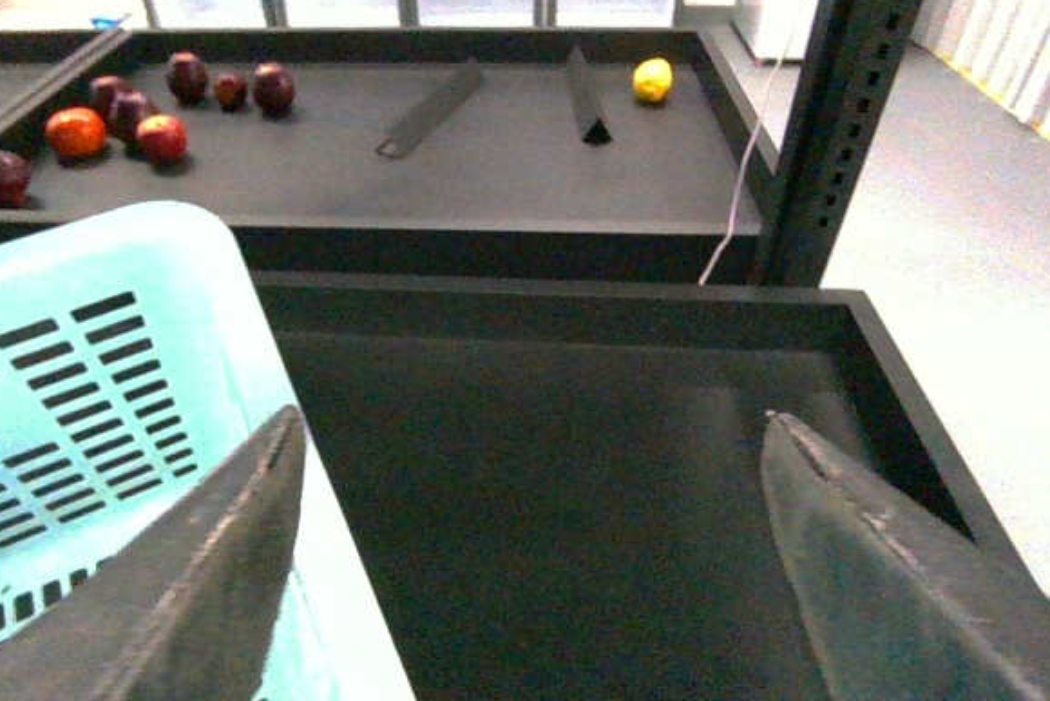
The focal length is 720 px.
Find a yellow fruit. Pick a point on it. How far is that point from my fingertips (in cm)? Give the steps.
Where the fingertips would meet: pixel (536, 436), depth ≈ 10.0 cm
Yellow fruit: pixel (650, 82), depth ≈ 127.9 cm
Forward = object depth − fingertip depth = 127.9 − 10.0 = 117.9 cm
Right of the fingertips ≈ 29.5 cm
Down from the fingertips ≈ -36.4 cm
Total distance = √(forward² + right² + down²) = √(117.9² + 29.5² + (-36.4)²) = 126.9 cm
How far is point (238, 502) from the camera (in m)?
0.08
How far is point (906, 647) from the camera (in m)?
0.07
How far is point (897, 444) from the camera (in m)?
0.63
